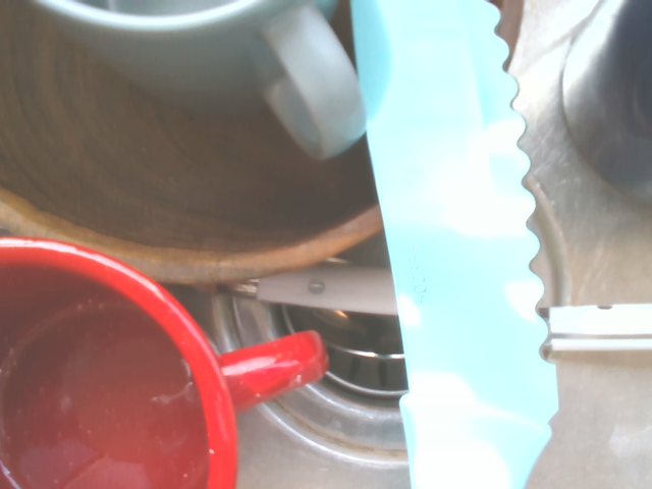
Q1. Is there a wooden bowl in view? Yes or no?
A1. Yes

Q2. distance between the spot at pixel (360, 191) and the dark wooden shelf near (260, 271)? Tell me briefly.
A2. There isn't a dark wooden shelf in this view.

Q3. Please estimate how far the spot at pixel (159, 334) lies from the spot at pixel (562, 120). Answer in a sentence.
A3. Measured point to point, the spot at pixel (159, 334) and the spot at pixel (562, 120) are 0.159 metres apart.

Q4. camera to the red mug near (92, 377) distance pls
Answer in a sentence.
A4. Relative to the camera, the red mug near (92, 377) sits at a depth of 0.211 metres.

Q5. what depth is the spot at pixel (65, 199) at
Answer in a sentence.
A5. The spot at pixel (65, 199) lies at roughly 0.197 metres from the camera.

